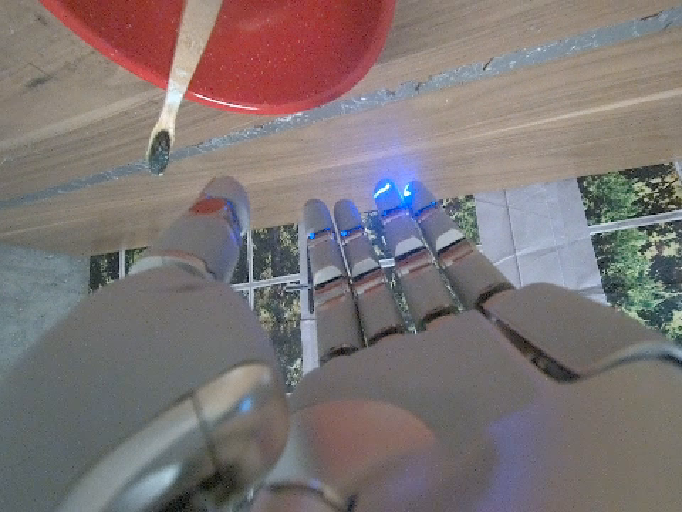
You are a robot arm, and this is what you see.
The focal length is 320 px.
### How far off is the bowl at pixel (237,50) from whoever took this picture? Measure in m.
0.218 m

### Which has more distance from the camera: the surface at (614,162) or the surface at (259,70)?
the surface at (614,162)

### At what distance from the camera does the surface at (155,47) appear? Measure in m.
0.207 m

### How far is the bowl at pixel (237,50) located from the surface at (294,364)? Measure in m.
0.478 m

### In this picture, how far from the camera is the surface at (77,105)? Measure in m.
0.326 m

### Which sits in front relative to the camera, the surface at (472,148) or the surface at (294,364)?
the surface at (472,148)

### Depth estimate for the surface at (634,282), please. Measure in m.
0.382 m

